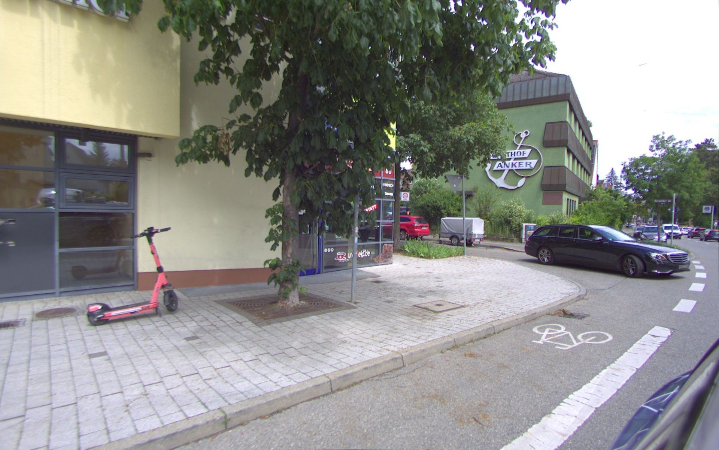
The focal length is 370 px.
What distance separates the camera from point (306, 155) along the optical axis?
5936 millimetres

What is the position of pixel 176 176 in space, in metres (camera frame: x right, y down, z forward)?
(-3.48, -0.83, 7.26)

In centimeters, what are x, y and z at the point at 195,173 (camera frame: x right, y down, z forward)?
(-320, -90, 745)

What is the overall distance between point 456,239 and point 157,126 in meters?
17.3

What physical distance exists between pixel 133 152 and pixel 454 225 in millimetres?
17266

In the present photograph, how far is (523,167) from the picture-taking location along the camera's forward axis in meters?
26.2

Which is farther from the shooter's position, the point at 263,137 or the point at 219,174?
the point at 219,174

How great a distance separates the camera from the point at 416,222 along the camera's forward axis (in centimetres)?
2260

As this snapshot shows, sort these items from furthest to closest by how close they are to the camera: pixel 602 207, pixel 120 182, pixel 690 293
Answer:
pixel 602 207 → pixel 690 293 → pixel 120 182

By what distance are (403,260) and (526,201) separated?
47.7 feet

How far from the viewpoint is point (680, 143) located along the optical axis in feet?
75.4

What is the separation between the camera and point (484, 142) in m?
13.9

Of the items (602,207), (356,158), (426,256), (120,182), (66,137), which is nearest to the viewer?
(356,158)

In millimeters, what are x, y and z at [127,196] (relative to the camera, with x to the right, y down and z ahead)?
(-4151, -425, 6778)

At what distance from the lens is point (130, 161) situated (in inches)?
267

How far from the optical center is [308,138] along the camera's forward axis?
5623mm

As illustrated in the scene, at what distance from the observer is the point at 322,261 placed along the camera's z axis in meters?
12.1

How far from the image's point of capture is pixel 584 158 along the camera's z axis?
32.8 meters

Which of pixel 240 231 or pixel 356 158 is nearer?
pixel 356 158

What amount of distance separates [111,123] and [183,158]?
1147 mm

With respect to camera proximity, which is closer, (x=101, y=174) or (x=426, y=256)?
(x=101, y=174)

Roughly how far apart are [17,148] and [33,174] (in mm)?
495

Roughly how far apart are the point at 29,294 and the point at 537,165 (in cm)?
2696
